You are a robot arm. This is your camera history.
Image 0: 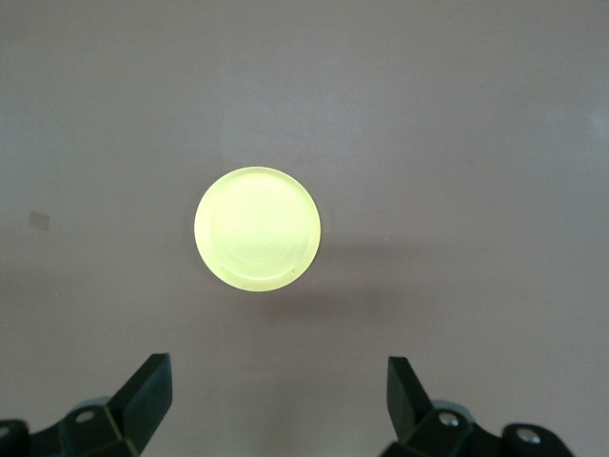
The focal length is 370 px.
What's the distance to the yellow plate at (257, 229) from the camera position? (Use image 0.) 55.8 centimetres
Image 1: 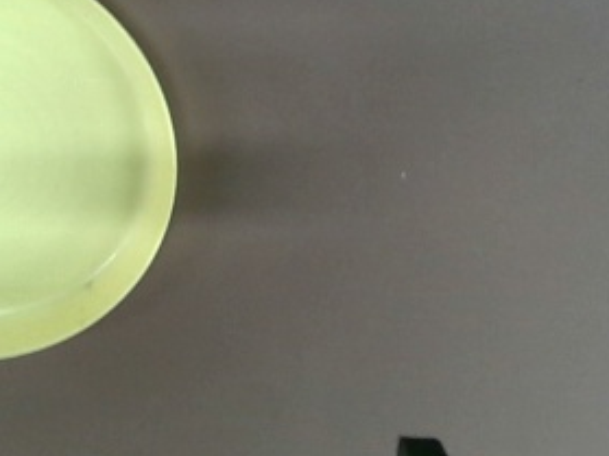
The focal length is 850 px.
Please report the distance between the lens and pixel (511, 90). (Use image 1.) 37.2 centimetres
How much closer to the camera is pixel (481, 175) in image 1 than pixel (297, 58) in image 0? 14.0 centimetres
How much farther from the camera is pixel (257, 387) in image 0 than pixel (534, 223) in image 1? 19.1 centimetres
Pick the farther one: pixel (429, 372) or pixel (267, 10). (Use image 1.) Pixel (429, 372)
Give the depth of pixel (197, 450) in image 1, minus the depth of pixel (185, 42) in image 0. -9.4 centimetres
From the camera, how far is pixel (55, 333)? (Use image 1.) 37.4 centimetres
